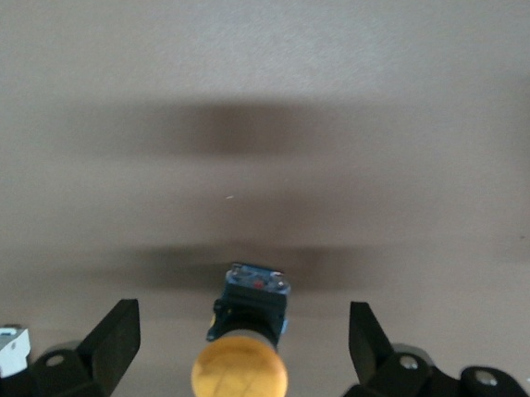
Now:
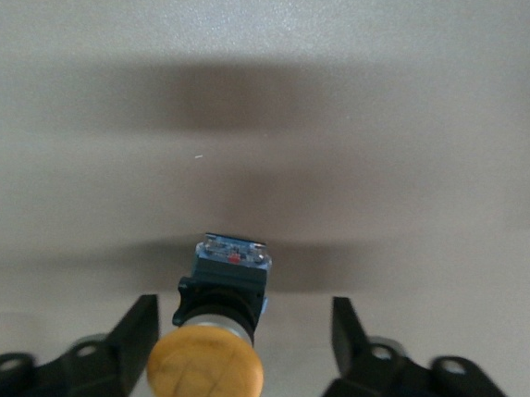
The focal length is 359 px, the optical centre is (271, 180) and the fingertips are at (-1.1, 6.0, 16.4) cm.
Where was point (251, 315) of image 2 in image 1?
[274, 332]
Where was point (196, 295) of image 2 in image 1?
[228, 315]
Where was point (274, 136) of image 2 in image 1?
[287, 164]
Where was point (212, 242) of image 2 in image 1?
[239, 270]
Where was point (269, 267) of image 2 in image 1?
[288, 293]
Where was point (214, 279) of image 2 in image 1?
[242, 301]
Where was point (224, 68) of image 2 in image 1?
[243, 109]
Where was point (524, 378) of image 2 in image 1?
out of view
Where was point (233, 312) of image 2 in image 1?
[261, 328]
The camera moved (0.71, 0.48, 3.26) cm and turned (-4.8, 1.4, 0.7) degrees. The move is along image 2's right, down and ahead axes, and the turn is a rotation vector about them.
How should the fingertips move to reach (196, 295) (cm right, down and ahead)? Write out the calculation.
Match in image 1: (228, 315)
Lens distortion: small
With the camera's turn undone = (228, 315) rotated by (4.8, -1.4, -0.7) degrees = (222, 283)
Shift in x = 222 - 196 = 26 px
Pixels from centre = 222 - 271 = -49 px
Depth = (focal length * move right - pixels from centre * move ahead) / shift = (359 * 0.71 - (-49) * 3.26) / 26 = (254.89 - (-159.74)) / 26 = 414.63 / 26 = 15.9 cm
Right of the camera = (x - centre x) * depth / focal length = (196 - 271) * 15.9 / 359 = -3.3 cm
Down from the camera = (y - centre y) * depth / focal length = (295 - 180) * 15.9 / 359 = 5.1 cm
Offset = (right, down, depth) - fingertips = (-3.3, 5.1, 15.9) - (-1.1, 6.0, 16.4) = (-2.2, -0.9, -0.5) cm
Would closing now pinch that exact spot? maybe
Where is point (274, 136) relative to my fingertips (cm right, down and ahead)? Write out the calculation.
Match in image 1: (287, 164)
Lens distortion: small
With the camera's turn undone = (287, 164) rotated by (4.8, -1.4, -0.7) degrees = (278, 134)
Shift in x = 278 - 274 = 4 px, too small to triangulate
Depth by eye: about 17.1 cm
Right of the camera = (x - centre x) * depth / focal length = (274 - 271) * 17.1 / 359 = 0.1 cm
Down from the camera = (y - centre y) * depth / focal length = (136 - 180) * 17.1 / 359 = -2.1 cm
Offset = (right, down, depth) - fingertips = (0.1, -2.1, 17.1) - (-1.1, 6.0, 16.4) = (1.2, -8.1, 0.7) cm
Would closing now pinch that exact spot? no
